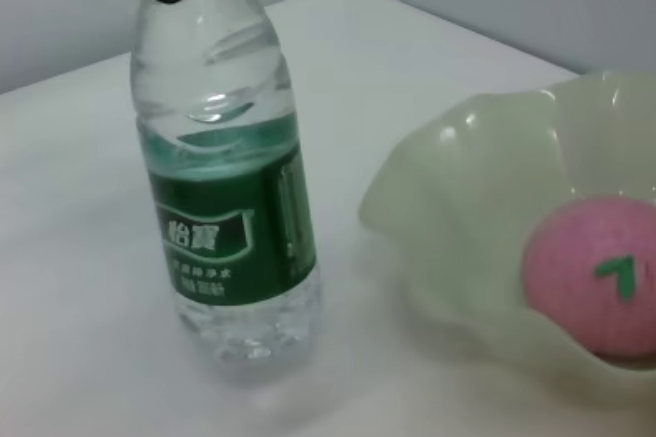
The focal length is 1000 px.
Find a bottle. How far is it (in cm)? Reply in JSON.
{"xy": [211, 77], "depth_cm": 37.0}
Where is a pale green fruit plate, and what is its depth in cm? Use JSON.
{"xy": [457, 198], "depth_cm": 48.8}
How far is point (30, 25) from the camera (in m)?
0.85
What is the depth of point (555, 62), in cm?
67.8
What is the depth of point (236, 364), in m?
0.45
